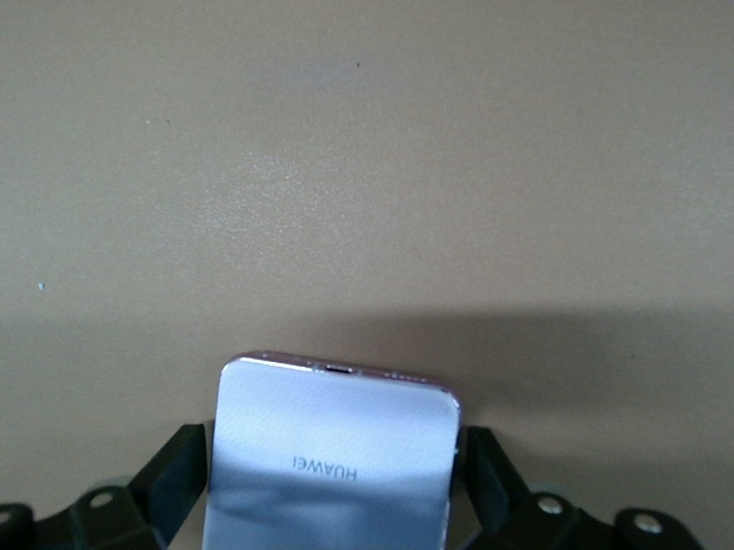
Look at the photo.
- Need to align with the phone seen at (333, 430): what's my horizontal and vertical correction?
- 0 centimeters left, 2 centimeters up.
